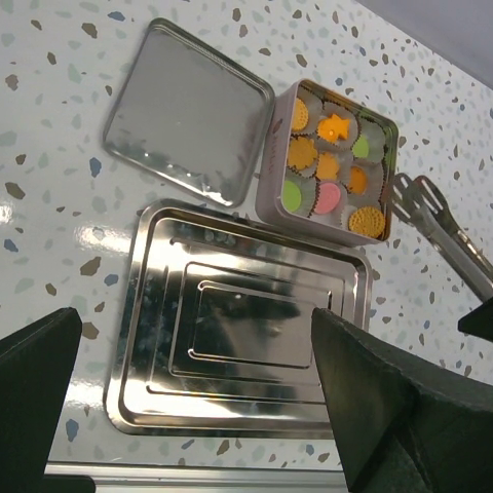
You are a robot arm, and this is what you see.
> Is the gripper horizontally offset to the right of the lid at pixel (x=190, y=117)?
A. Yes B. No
A. Yes
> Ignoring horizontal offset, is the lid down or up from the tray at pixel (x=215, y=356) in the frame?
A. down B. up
B. up
